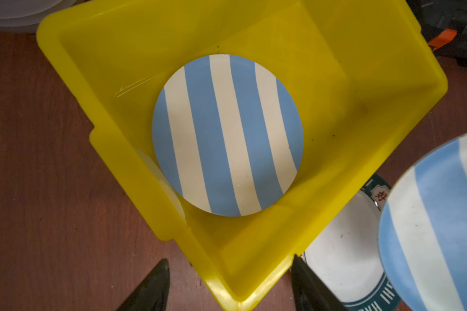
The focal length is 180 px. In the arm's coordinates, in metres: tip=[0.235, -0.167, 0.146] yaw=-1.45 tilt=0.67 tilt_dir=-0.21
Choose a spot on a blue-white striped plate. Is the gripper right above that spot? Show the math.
Blue-white striped plate: pixel (228, 130)
Spot straight below the gripper: (202, 225)
Gap right in the image: about 0.028 m
Gap up in the image: about 0.112 m
Image right, in the arm's axes = (cos(yaw), sin(yaw)) = (cos(-1.45), sin(-1.45)) = (0.121, -0.993)
Image up, in the arm's axes = (-sin(yaw), cos(yaw)) = (0.993, 0.121)
Move = gap right * image right + gap up * image up = 0.028 * (0.121, -0.993) + 0.112 * (0.993, 0.121) = (0.115, -0.014) m
New position = tip + move = (0.235, -0.167) + (0.115, -0.014) = (0.350, -0.181) m
Length of the move = sqrt(0.115^2 + (-0.014)^2) = 0.116 m
Lined up (within 0.02 m)? 0.116 >= 0.02, so no
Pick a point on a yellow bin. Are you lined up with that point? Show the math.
Yellow bin: pixel (347, 54)
Spot straight below the gripper: (202, 225)
Gap right in the image: about 0.238 m
Gap up in the image: about 0.256 m
Image right, in the arm's axes = (cos(yaw), sin(yaw)) = (cos(-1.45), sin(-1.45)) = (0.121, -0.993)
Image up, in the arm's axes = (-sin(yaw), cos(yaw)) = (0.993, 0.121)
Move = gap right * image right + gap up * image up = 0.238 * (0.121, -0.993) + 0.256 * (0.993, 0.121) = (0.283, -0.205) m
New position = tip + move = (0.235, -0.167) + (0.283, -0.205) = (0.518, -0.372) m
Length of the move = sqrt(0.283^2 + (-0.205)^2) = 0.349 m
Lined up (within 0.02 m)? 0.349 >= 0.02, so no
